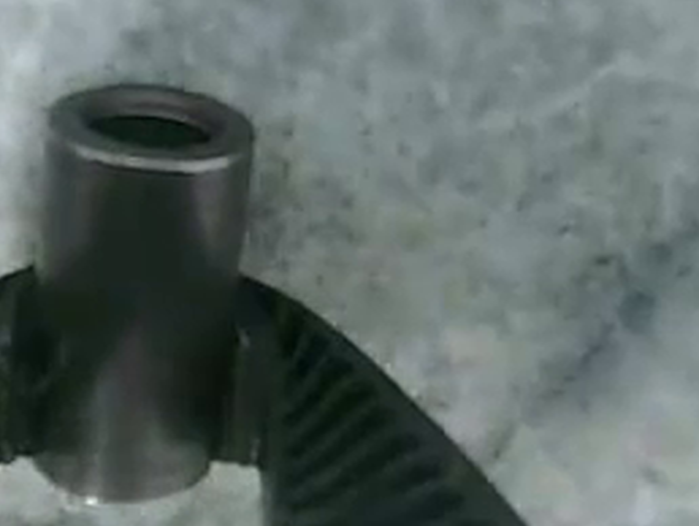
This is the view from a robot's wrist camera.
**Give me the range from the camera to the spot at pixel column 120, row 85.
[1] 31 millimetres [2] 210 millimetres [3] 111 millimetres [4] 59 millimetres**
[3] 111 millimetres

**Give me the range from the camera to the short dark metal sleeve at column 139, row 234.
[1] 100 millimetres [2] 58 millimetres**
[1] 100 millimetres

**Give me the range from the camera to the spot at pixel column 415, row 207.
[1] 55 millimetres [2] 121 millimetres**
[2] 121 millimetres

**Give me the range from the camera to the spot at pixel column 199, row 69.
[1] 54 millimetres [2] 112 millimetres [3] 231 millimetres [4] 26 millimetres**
[2] 112 millimetres

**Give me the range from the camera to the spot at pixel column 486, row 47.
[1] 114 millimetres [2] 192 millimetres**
[1] 114 millimetres

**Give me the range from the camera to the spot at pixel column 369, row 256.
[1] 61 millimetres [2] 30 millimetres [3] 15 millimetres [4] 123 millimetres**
[4] 123 millimetres

